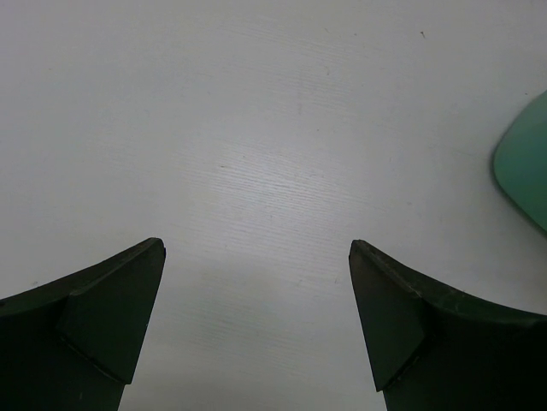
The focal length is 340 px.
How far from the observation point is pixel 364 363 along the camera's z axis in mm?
340

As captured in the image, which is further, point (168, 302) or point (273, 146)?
point (273, 146)

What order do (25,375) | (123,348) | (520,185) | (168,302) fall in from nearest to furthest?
(25,375) < (123,348) < (168,302) < (520,185)

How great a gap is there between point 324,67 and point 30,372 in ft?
1.307

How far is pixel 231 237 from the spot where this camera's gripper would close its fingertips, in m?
0.202

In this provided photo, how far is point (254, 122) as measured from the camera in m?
0.373

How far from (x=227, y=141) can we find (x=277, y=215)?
9.7cm

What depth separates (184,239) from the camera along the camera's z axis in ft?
1.127

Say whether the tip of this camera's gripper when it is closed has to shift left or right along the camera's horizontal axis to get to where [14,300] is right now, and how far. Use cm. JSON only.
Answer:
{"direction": "left", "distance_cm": 5.6}

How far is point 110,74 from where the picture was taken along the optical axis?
36.6cm

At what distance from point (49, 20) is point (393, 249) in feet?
1.499

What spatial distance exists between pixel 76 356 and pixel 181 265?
0.256 metres

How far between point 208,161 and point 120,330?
266mm

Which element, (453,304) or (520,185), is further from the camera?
(520,185)

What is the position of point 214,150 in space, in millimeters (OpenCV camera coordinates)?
(-57, -63, 363)

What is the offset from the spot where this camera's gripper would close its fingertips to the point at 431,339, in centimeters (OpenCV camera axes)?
(4.2, 1.2, -7.5)

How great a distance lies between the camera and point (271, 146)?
1.214 ft

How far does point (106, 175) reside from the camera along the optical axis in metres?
0.347

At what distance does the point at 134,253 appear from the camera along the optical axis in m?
0.125

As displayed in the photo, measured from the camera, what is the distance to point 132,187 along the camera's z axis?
347mm

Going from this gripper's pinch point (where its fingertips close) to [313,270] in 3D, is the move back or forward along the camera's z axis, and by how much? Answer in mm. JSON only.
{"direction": "forward", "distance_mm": 202}

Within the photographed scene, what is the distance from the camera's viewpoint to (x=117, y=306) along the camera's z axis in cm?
10.8

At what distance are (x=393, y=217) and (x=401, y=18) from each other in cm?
25.3

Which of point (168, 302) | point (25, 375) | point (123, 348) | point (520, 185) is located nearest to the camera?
point (25, 375)

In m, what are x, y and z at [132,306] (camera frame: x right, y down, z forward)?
(-0.048, 0.035, 0.119)

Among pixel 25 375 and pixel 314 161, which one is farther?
pixel 314 161

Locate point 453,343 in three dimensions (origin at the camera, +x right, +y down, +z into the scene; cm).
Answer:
(3.7, 2.7, 6.5)
